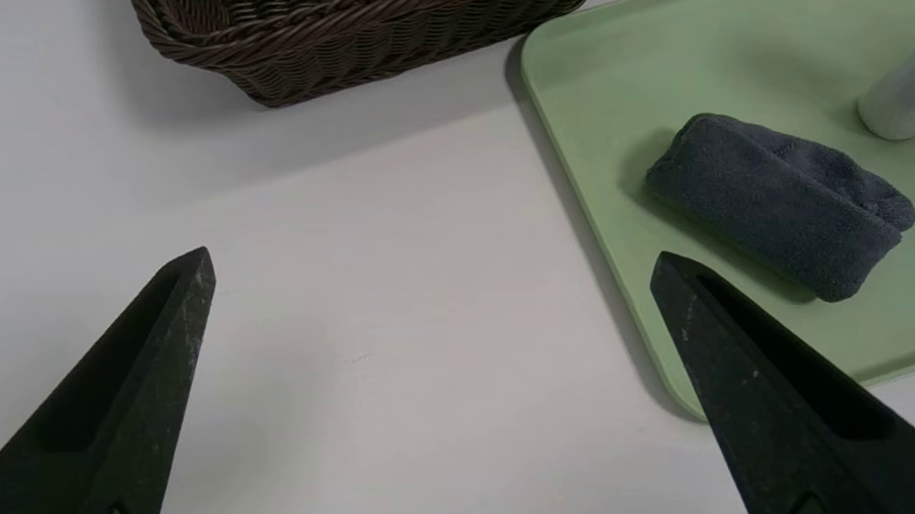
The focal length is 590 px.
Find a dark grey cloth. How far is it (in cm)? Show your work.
Pixel: (776, 190)
Edge pixels: (747, 250), (814, 143)
Span in the image = sqrt((814 - 747)^2 + (250 - 143)^2) = 126 px
Actual span: about 6.3 cm
Depth = focal length * actual span / span in the image = 590 * 6.3 / 126 = 29.5 cm
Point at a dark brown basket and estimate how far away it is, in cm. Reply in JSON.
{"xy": [311, 25], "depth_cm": 28.6}
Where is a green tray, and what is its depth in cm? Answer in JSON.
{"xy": [759, 43], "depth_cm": 38.0}
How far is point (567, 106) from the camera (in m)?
0.374
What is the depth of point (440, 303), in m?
0.340
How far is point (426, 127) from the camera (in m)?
0.379
